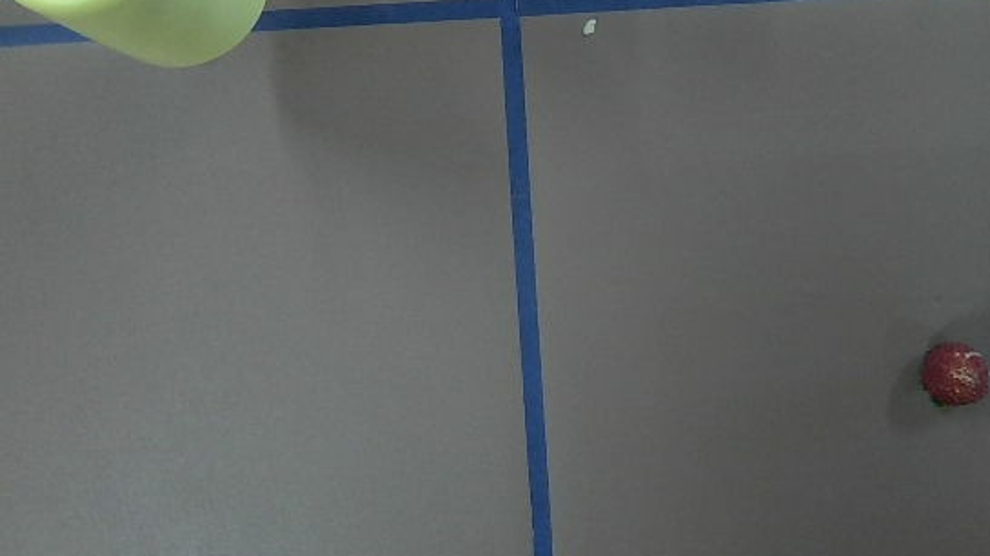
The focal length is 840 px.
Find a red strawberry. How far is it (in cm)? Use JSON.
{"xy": [954, 377], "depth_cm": 39.5}
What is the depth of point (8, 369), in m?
0.42
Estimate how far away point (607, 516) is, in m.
0.43
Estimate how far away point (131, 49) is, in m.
0.30
